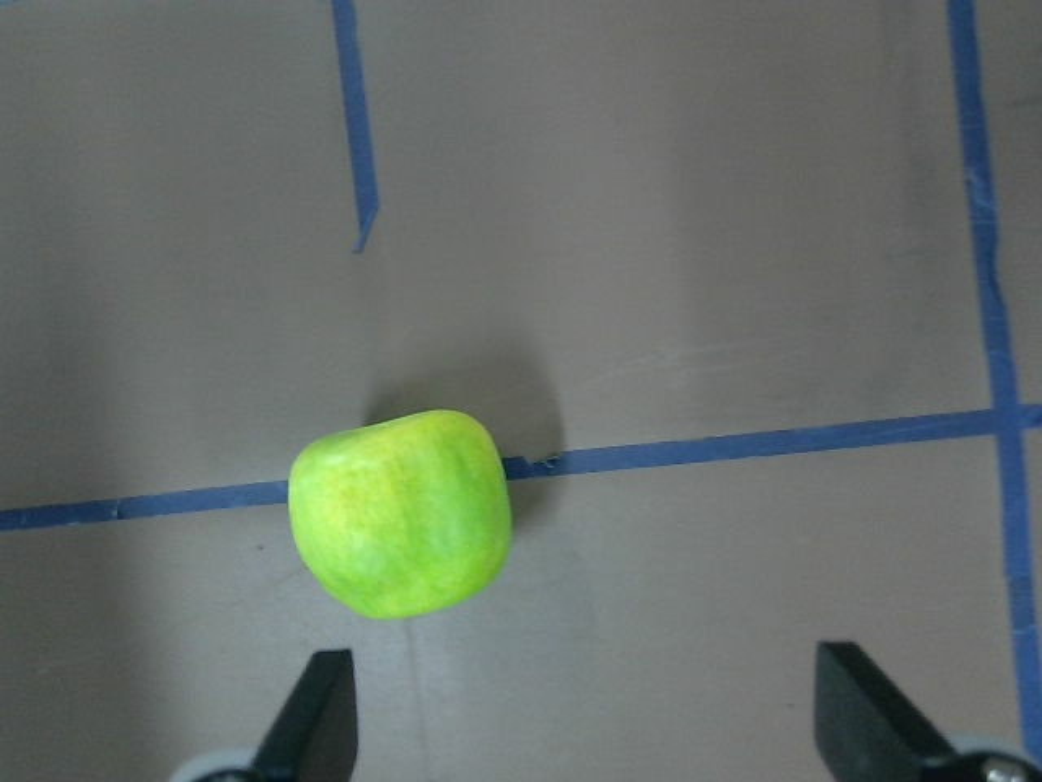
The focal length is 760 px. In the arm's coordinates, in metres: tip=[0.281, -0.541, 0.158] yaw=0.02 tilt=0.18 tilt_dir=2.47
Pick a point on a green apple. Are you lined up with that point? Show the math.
Green apple: at (399, 505)
Spot straight below the gripper: (606, 528)
Gap right in the picture ~ -0.067 m
Gap up in the picture ~ 0.020 m
Picture right, in the arm's axes = (cos(yaw), sin(yaw)) = (cos(0.02), sin(0.02)) = (1.000, 0.020)
Picture up, in the arm's axes = (-sin(yaw), cos(yaw)) = (-0.020, 1.000)
Move = gap right * picture right + gap up * picture up = -0.067 * (1.000, 0.020) + 0.020 * (-0.020, 1.000) = (-0.067, 0.019) m
Goal = tip + move = (0.281, -0.541) + (-0.067, 0.019) = (0.214, -0.522) m
Length of the move = sqrt((-0.067)**2 + 0.019**2) = 0.070 m
Lined up (within 0.02 m)? 0.070 >= 0.02, so no
